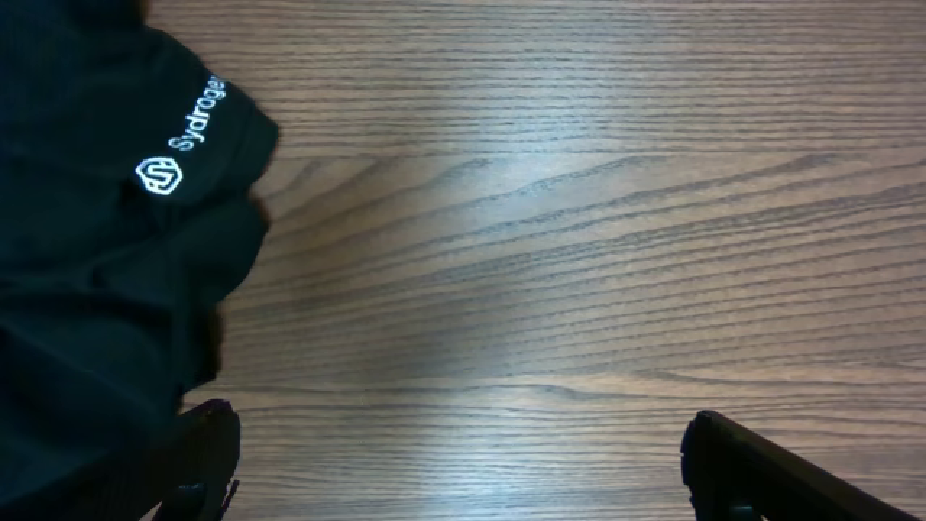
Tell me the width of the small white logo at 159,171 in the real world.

I'd estimate 1.6 centimeters.

